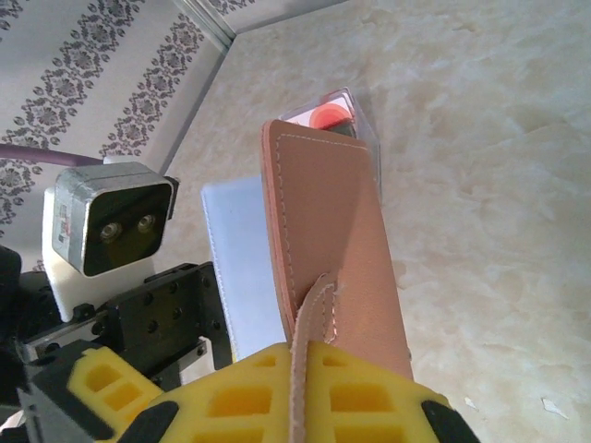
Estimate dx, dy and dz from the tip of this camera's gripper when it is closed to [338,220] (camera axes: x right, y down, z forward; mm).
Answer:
(13, -37, 24)

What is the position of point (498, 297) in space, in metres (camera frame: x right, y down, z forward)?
(0.165, 0.059, 0.293)

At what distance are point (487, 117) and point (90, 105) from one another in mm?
652

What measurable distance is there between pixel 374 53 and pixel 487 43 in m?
0.150

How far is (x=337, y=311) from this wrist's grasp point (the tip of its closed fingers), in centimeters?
2.5

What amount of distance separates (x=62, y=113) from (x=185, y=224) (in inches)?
11.81

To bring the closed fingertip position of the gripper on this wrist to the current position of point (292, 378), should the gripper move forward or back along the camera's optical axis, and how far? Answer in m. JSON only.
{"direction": "back", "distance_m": 0.023}

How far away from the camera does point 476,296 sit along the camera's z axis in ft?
0.992

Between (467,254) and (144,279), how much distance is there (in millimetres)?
266

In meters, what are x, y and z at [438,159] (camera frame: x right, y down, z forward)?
(0.148, -0.069, 0.377)

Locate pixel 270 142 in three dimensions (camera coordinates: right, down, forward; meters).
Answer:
(-0.007, -0.022, 0.095)

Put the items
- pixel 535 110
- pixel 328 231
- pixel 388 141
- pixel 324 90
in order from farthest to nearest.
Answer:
pixel 324 90
pixel 388 141
pixel 535 110
pixel 328 231

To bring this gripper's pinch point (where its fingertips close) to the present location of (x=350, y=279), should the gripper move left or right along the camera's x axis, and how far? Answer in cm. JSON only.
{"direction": "right", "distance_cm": 1.8}

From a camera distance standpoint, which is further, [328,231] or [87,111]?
[87,111]

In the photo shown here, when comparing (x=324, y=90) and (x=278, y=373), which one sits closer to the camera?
(x=278, y=373)

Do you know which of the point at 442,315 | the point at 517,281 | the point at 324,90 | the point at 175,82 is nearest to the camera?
the point at 517,281

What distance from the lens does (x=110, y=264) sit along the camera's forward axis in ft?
0.533

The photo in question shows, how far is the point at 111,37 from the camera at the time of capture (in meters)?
0.668

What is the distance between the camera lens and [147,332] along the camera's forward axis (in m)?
0.180

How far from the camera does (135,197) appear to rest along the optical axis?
155 mm

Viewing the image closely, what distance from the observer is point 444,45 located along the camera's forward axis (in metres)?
0.435

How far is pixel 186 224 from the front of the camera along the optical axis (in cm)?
59.7

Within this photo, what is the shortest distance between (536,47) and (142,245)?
416mm

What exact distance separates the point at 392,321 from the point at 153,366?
12.3 centimetres

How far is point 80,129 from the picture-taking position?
65.4 cm

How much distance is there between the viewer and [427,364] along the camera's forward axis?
0.304 metres

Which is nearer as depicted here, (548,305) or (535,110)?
(548,305)
